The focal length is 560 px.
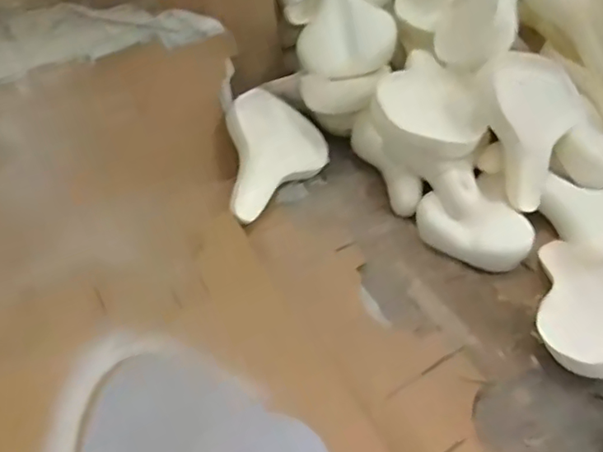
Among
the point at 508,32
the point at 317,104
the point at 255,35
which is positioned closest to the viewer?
the point at 508,32

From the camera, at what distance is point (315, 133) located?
1.073 metres

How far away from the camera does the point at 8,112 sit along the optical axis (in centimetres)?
86.5

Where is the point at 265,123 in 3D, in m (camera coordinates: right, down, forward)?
(-0.064, -0.183, 1.007)

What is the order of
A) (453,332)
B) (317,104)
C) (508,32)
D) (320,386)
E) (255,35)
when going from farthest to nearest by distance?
(255,35), (317,104), (508,32), (453,332), (320,386)

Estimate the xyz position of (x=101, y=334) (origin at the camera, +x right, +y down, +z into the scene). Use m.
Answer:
(-0.286, 0.156, 0.806)

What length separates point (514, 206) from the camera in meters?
0.979

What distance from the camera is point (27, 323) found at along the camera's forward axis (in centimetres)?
75.6

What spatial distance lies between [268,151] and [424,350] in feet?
1.398

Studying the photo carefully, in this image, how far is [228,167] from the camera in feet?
3.429

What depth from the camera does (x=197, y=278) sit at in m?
0.862

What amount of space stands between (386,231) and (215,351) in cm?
37.2

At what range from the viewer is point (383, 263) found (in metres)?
0.945

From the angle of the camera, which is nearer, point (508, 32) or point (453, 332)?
point (453, 332)

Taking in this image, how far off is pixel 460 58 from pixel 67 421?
34.31 inches

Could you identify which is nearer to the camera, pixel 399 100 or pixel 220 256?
pixel 220 256

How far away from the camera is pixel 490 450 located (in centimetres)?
71.8

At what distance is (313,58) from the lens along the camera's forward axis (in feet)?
3.716

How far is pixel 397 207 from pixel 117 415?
0.577 meters

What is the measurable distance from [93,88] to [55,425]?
0.516 meters

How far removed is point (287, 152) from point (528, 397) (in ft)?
1.819

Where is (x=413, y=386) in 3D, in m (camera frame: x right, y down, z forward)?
(0.155, 0.221, 0.774)
